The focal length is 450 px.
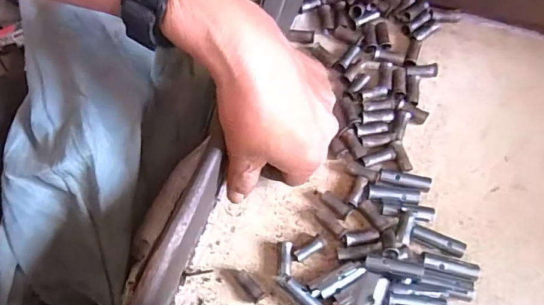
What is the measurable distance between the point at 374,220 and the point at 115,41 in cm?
24.2

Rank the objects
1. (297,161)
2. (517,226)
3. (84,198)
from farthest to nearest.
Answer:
(517,226) → (84,198) → (297,161)

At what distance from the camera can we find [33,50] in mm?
331

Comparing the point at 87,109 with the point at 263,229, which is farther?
the point at 263,229

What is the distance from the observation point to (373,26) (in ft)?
1.393

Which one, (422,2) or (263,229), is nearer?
(263,229)

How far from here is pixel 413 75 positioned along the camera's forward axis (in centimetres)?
40.1

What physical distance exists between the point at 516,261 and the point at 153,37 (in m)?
0.297

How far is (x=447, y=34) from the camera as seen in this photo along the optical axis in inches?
16.87

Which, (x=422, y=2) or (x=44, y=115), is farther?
(x=422, y=2)

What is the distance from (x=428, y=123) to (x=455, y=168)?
0.138ft

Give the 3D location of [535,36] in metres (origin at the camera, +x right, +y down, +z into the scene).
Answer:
(0.221, -0.099, 0.434)

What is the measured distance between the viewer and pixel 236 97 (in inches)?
10.30

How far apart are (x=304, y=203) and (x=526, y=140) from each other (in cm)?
18.0

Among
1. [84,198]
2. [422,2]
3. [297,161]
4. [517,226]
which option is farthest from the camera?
[422,2]

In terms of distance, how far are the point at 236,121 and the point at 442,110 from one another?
204mm

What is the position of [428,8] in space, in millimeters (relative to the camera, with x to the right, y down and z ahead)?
(133, -126, 428)

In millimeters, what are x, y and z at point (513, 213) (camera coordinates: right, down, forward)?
(176, 46, 365)

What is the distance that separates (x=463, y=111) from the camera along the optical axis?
39.9 centimetres

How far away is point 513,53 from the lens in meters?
0.428

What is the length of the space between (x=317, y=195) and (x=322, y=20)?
0.169m

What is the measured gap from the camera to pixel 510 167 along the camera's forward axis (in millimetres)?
379

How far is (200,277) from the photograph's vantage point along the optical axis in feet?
1.062
